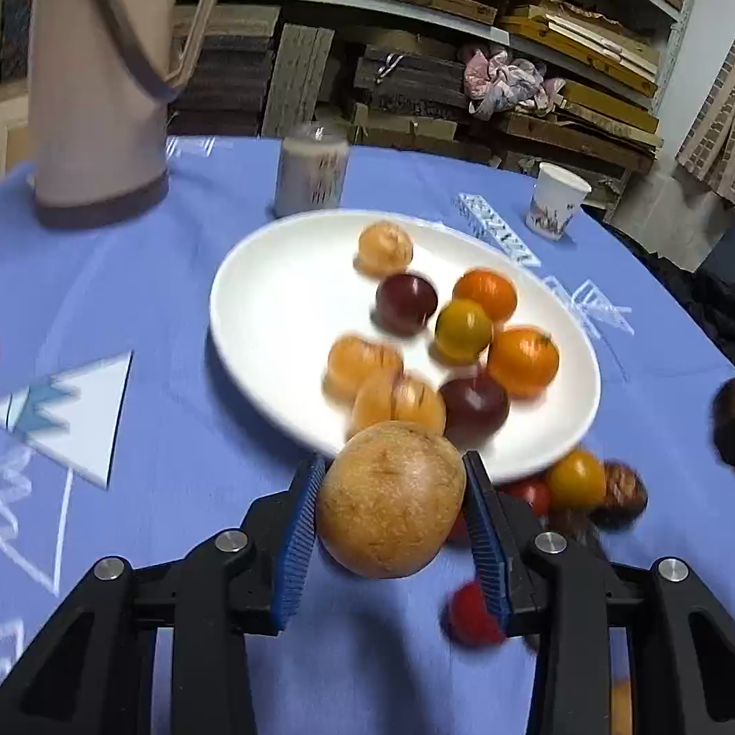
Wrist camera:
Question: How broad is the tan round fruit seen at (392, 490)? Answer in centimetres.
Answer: Around 3.4 cm.

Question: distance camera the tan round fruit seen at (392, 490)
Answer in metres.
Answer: Around 0.094 m.

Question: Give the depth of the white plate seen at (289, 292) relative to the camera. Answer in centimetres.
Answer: Around 28.4 cm.

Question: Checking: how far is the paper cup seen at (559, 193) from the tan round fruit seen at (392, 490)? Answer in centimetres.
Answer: Around 48.0 cm.

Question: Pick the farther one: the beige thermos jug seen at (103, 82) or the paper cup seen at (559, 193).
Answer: The paper cup.

